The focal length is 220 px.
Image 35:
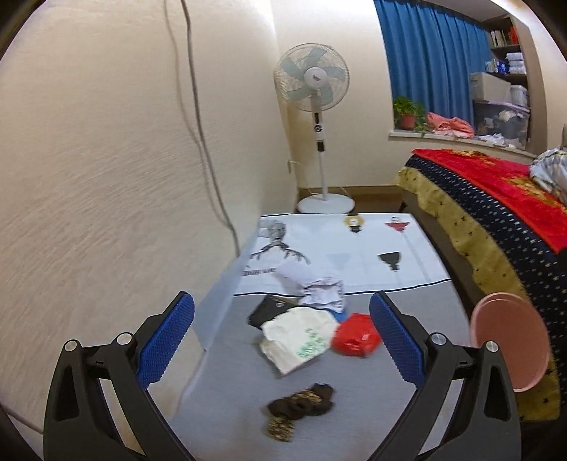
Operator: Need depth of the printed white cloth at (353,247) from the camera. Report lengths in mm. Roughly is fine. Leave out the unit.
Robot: 540
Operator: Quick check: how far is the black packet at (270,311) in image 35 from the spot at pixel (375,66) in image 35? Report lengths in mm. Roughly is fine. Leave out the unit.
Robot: 1677
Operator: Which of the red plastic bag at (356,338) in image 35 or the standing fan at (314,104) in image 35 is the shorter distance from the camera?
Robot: red plastic bag
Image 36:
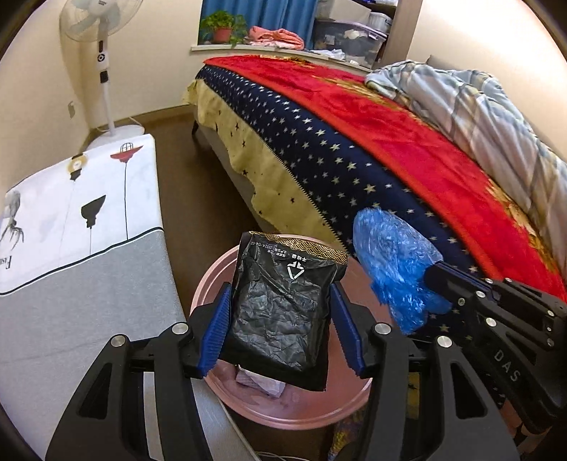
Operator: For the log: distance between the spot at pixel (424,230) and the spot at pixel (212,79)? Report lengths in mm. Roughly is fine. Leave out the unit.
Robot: 790
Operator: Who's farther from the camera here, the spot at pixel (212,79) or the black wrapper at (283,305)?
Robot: spot at pixel (212,79)
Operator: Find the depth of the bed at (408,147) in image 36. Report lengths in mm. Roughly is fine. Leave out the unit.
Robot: 276
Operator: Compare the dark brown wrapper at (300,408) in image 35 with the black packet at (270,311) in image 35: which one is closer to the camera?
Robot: dark brown wrapper
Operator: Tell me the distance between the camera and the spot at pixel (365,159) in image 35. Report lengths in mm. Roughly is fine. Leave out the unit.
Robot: 1530
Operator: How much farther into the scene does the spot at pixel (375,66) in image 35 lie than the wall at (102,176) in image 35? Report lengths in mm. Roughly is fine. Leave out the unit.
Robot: 994
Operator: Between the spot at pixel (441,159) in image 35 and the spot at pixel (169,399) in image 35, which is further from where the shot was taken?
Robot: spot at pixel (441,159) in image 35
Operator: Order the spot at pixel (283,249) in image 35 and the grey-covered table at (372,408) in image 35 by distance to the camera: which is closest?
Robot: grey-covered table at (372,408) in image 35
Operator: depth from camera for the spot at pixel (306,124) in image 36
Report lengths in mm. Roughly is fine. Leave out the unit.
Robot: 320
